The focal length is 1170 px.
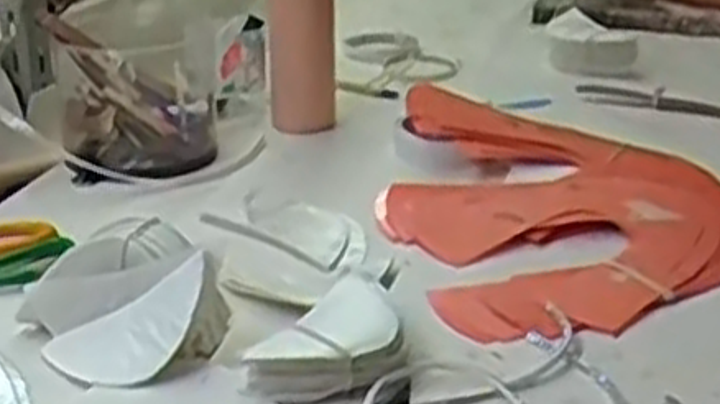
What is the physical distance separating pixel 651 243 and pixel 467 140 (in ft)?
0.72

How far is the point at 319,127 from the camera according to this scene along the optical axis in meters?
1.17

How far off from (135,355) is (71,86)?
391mm

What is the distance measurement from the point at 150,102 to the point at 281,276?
0.938ft

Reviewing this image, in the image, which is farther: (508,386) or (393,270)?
(393,270)

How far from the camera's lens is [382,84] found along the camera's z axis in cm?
125.7

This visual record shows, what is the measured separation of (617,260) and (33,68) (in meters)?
0.58

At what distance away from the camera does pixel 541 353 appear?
0.77 meters

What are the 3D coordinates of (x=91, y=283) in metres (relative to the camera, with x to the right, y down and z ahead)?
(-0.177, 0.054, 0.761)

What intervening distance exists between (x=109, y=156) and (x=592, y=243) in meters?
0.43

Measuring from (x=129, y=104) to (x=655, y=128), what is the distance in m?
0.54

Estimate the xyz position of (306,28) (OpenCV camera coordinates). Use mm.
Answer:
(-51, -164, 1112)

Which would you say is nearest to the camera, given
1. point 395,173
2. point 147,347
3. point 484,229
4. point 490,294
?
point 147,347

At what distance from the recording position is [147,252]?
76.3cm

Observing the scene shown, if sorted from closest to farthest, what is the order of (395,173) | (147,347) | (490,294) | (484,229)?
(147,347) < (490,294) < (484,229) < (395,173)

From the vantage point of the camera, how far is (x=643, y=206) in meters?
0.95

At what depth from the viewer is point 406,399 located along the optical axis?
2.304ft

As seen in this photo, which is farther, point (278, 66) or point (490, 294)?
point (278, 66)

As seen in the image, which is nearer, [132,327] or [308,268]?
[132,327]

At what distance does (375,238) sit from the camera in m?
0.92

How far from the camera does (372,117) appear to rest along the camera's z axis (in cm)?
119.3

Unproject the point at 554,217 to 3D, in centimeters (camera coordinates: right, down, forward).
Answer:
(15.6, 1.3, 96.2)

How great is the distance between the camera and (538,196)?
983mm
